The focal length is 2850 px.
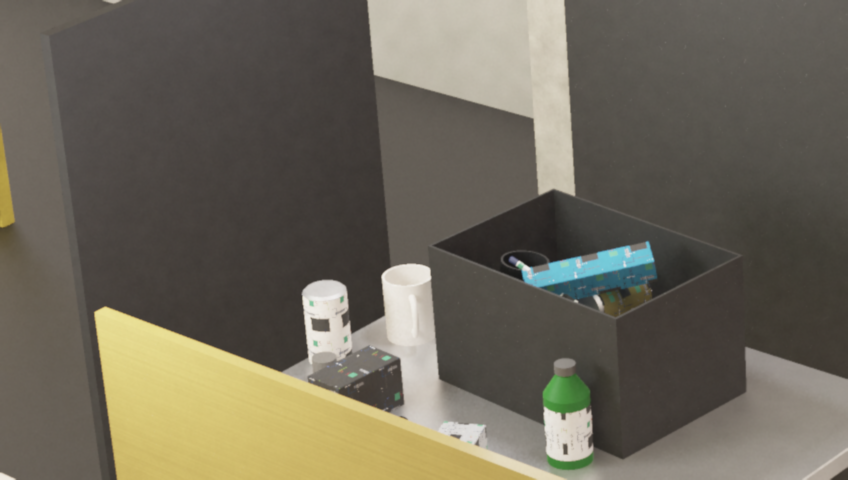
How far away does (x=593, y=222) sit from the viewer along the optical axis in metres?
4.26

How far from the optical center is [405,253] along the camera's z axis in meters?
6.79

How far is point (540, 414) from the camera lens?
409.4cm

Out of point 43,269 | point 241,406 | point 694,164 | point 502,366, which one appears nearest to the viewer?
point 241,406

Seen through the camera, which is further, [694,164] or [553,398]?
[694,164]

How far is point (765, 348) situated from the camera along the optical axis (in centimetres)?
459.4

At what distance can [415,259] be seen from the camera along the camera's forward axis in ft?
22.15

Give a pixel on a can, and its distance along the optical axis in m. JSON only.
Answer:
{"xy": [327, 319], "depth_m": 4.264}

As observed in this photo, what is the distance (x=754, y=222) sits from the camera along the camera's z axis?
4.51 m

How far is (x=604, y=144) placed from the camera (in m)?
4.68

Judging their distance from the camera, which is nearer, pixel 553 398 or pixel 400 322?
pixel 553 398

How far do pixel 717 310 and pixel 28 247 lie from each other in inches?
127.78

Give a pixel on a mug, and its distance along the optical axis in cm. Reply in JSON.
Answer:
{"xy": [408, 305], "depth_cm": 432.7}

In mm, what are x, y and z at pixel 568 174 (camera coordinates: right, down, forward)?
(352, -160, 6939)

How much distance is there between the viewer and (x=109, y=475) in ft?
14.44

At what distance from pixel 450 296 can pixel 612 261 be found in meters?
0.25

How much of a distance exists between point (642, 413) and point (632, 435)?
3.4 cm

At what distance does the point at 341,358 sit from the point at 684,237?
561 mm

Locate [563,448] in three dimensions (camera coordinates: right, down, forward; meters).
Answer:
(0.194, 0.290, 3.959)
